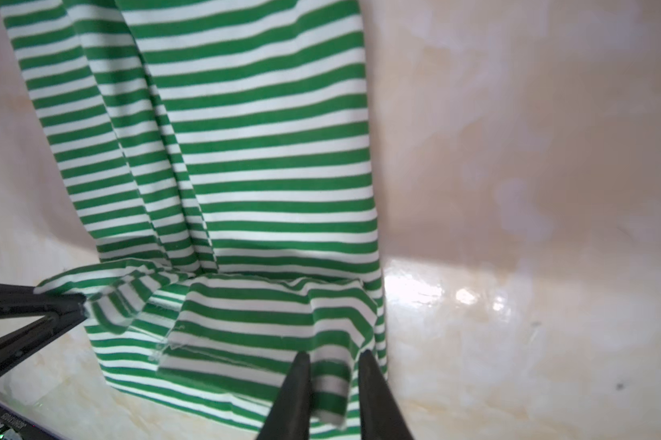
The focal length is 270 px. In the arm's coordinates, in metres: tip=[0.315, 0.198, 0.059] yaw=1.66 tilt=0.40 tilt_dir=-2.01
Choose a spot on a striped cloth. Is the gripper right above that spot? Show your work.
Striped cloth: at (196, 84)
Where the gripper would land: (329, 365)
Offset right in the image ≈ -0.073 m
Offset up in the image ≈ 0.093 m
Image right, in the arm's axes = (cos(yaw), sin(yaw)) = (cos(1.66), sin(1.66)) = (-0.089, 0.996)
Image up, in the arm's axes = (-sin(yaw), cos(yaw)) = (-0.996, -0.089)
Move = offset right · image right + offset up · image up = -0.073 · (-0.089, 0.996) + 0.093 · (-0.996, -0.089) = (-0.086, -0.081) m
Target = tip + move = (0.315, 0.198) + (-0.086, -0.081) = (0.229, 0.117) m
Length of the move = √((-0.086)² + (-0.081)²) = 0.118 m
Lined up (within 0.02 m)? 0.118 ≥ 0.02, so no
